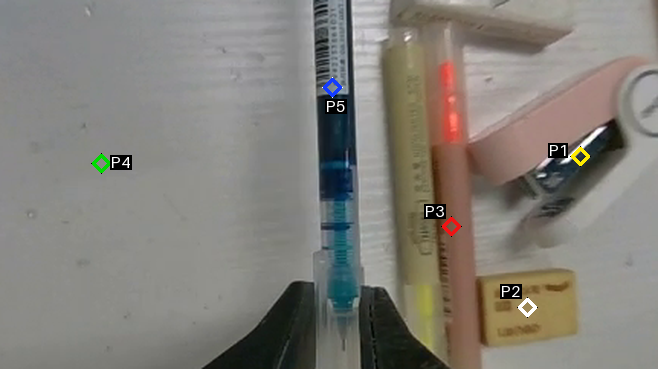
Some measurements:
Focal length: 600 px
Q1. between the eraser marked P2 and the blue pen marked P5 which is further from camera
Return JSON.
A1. {"result": "eraser"}

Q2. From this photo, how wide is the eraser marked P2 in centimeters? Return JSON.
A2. {"result_cm": 2.3}

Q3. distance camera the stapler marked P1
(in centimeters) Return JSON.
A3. {"result_cm": 18.5}

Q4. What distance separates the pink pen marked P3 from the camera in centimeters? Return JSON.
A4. {"result_cm": 19.1}

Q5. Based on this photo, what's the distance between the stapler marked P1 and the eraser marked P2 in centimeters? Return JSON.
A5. {"result_cm": 5.1}

